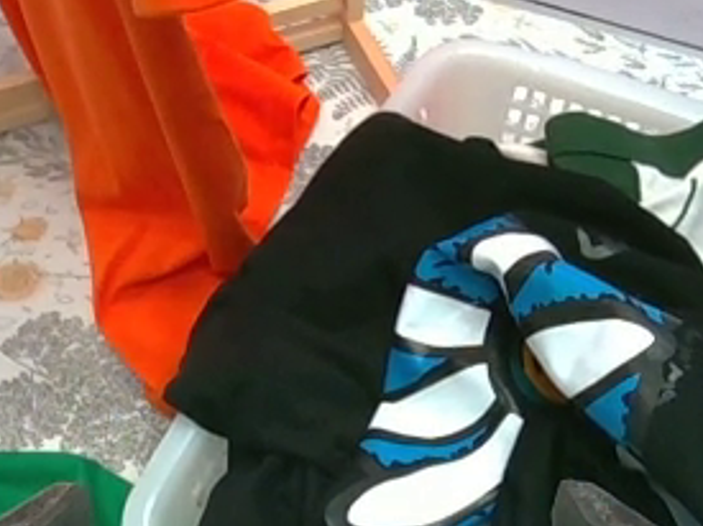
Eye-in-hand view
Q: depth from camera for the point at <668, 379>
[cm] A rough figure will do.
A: Approximately 32cm.
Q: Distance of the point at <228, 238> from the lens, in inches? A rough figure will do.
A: Approximately 20in.
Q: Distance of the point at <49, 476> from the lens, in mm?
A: Approximately 468mm.
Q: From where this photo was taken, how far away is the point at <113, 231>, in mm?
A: Approximately 579mm.
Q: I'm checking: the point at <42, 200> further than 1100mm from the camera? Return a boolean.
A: False
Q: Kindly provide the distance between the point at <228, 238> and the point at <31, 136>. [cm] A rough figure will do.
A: Approximately 21cm.
